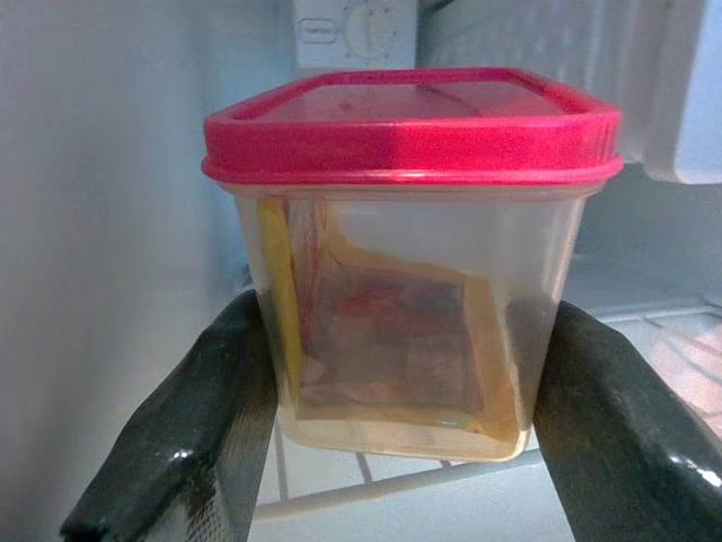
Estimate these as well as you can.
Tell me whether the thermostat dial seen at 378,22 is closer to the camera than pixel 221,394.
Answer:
No.
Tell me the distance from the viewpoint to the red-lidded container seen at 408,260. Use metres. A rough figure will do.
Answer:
0.07 m.
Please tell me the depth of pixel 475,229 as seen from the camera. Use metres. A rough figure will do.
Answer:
0.07 m.
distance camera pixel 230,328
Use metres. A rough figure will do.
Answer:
0.08 m.
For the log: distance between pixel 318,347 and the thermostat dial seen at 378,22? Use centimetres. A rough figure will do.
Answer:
32 cm.
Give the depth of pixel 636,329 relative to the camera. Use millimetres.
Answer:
306 mm.
